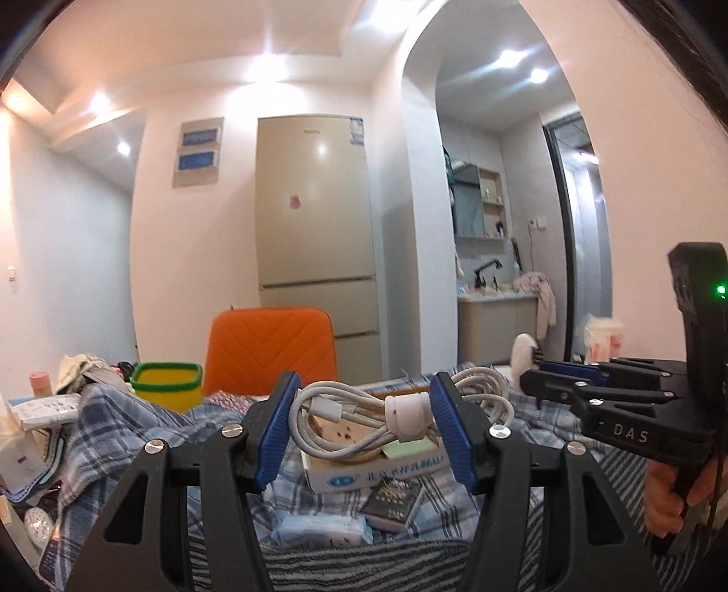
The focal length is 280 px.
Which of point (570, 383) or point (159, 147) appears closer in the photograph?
point (570, 383)

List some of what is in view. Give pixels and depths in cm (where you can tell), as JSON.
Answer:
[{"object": "plush", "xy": [523, 351], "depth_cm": 17.9}, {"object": "dark booklet", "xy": [394, 501], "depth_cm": 22.4}, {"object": "tissue pack", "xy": [319, 528], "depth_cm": 17.1}, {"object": "shallow cardboard box", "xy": [378, 469], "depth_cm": 27.1}, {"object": "coiled white cable", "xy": [364, 410]}, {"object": "striped cloth", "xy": [364, 560]}]

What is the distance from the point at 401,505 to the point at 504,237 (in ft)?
7.65

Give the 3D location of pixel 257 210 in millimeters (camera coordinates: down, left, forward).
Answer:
(-404, 456, 1104)

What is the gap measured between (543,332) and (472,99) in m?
1.86

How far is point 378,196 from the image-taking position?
180.0cm

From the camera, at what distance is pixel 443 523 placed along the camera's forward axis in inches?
7.71

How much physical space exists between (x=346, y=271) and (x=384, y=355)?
864 mm

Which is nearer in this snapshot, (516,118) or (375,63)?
(375,63)

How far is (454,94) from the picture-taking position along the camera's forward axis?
1.62 metres

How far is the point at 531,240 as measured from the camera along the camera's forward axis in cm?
196.4

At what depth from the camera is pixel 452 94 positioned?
63.61 inches

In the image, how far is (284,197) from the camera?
113.2 centimetres

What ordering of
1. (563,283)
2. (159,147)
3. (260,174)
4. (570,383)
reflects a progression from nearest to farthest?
(570,383)
(260,174)
(159,147)
(563,283)

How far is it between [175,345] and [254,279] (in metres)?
0.68

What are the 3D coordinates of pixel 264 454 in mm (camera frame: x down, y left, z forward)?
(45, 29, 72)

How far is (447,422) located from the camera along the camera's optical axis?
9.2cm

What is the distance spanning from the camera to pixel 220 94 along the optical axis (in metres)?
1.40
